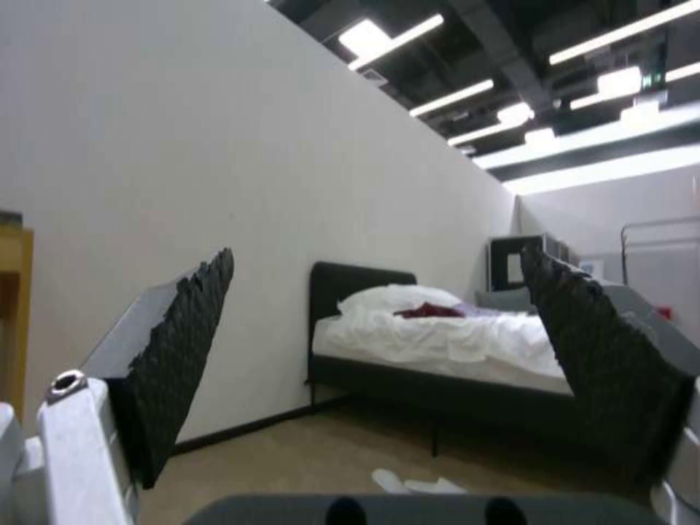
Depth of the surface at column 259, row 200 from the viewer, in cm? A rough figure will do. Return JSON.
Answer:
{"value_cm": 219}
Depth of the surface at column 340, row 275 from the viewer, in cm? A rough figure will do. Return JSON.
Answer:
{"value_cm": 264}
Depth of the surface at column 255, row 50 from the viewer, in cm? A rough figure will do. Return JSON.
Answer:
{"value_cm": 220}
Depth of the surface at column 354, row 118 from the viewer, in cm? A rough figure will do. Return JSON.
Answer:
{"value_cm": 287}
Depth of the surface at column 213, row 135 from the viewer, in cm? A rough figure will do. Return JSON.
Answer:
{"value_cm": 197}
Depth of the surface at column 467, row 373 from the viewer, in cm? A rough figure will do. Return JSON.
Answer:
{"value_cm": 170}
